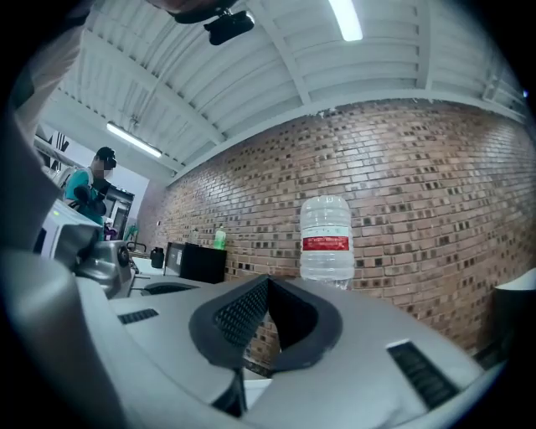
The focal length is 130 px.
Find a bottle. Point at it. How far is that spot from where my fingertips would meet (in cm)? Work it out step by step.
Where the fingertips would meet: at (260, 270), depth ~ 10.7 cm
Bottle: at (327, 238), depth ~ 46.5 cm
Ahead = object depth - fingertip depth = 46.5 - 10.7 = 35.8 cm
Right of the fingertips ~ 24.1 cm
Down from the fingertips ~ 5.6 cm
Total distance = sqrt(ahead**2 + right**2 + down**2) = sqrt(35.8**2 + 24.1**2 + 5.6**2) = 43.5 cm
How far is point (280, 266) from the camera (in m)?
0.830
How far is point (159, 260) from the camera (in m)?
1.024
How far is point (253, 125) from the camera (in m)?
1.638
